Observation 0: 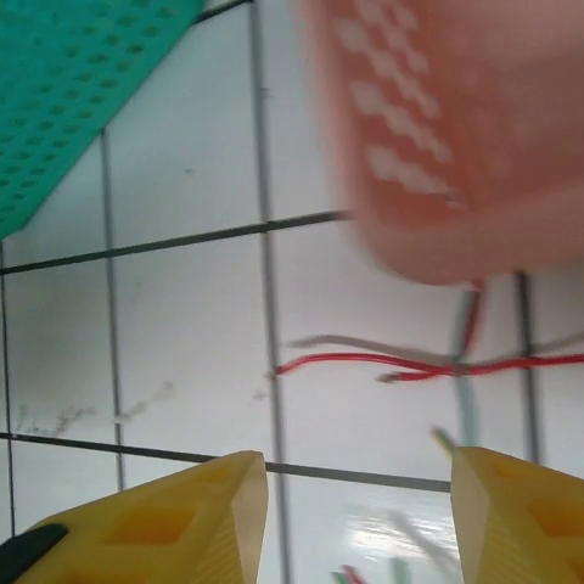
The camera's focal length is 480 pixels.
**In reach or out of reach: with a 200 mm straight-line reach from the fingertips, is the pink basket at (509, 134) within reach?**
Yes.

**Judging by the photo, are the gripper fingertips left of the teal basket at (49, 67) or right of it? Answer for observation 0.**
Right.

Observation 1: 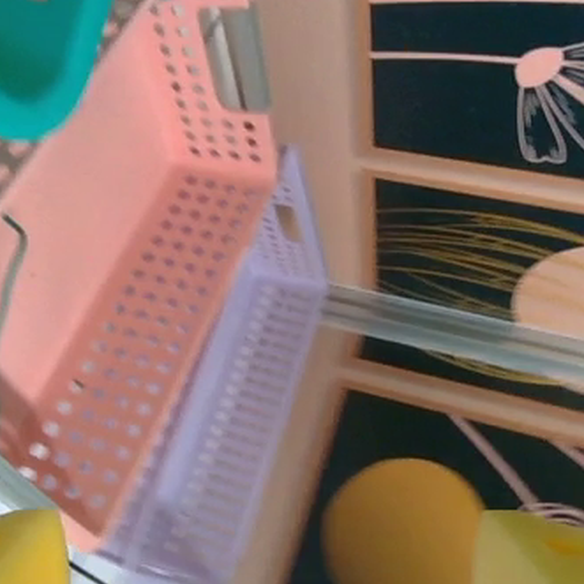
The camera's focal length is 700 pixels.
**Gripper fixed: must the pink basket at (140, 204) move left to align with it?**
No.

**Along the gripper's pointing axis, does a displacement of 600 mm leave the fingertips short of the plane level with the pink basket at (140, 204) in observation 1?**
No.

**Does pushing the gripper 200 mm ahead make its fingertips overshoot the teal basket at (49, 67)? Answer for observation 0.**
Yes.

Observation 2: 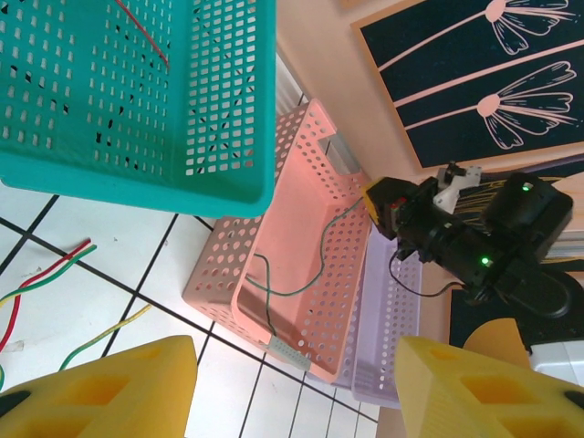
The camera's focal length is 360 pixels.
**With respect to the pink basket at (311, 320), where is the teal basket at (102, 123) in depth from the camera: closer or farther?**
Closer.

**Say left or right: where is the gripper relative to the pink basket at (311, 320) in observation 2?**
Left.

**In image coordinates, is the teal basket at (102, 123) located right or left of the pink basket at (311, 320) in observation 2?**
Left.

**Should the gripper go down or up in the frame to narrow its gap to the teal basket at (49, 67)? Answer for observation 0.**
Up.

